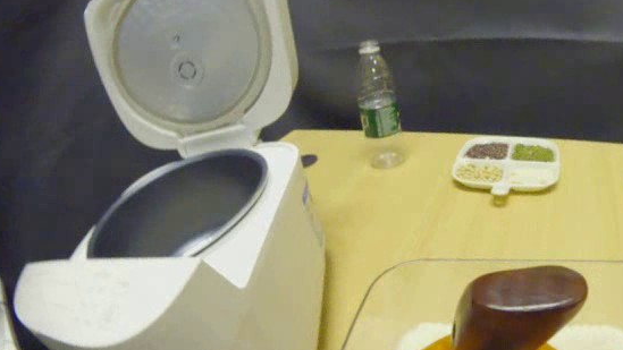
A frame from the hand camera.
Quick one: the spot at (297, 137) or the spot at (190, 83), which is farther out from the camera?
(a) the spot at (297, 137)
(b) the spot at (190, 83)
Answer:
(a)
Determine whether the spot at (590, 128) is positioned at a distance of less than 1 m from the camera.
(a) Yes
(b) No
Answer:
(a)
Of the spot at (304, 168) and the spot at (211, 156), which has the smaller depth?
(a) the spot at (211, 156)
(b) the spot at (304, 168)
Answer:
(a)
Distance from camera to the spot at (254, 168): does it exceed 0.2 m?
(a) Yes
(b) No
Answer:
(a)
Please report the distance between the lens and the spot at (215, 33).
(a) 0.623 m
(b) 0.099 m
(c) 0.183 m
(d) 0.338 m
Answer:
(d)
